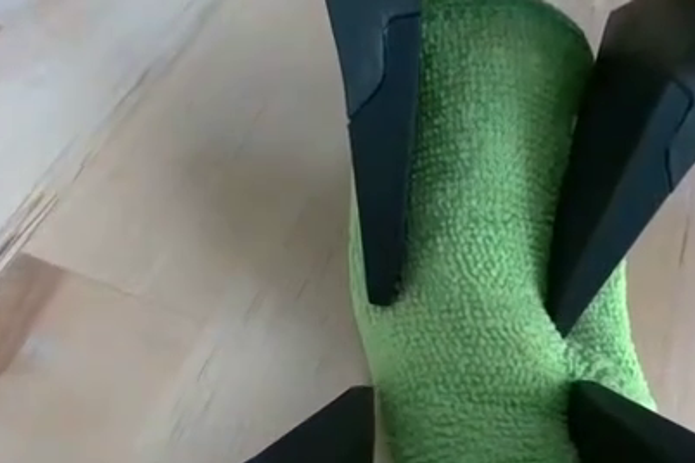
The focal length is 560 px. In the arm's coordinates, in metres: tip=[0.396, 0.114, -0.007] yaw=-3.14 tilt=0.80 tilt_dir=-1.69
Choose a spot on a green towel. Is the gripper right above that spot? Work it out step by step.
Green towel: at (474, 363)
Spot straight below the gripper: (472, 407)
Gap right in the picture: about -0.002 m
Gap up in the picture: about 0.005 m
Picture right, in the arm's axes = (cos(yaw), sin(yaw)) = (cos(-3.14), sin(-3.14)) = (-1.000, -0.002)
Picture up, in the arm's axes = (-sin(yaw), cos(yaw)) = (0.002, -1.000)
Move = gap right * picture right + gap up * picture up = -0.002 * (-1.000, -0.002) + 0.005 * (0.002, -1.000) = (0.002, -0.005) m
New position = tip + move = (0.396, 0.114) + (0.002, -0.005) = (0.398, 0.109) m
Distance to move = sqrt(0.002^2 + (-0.005)^2) = 0.005 m
Lined up (within 0.02 m)? 0.005 < 0.02, so yes
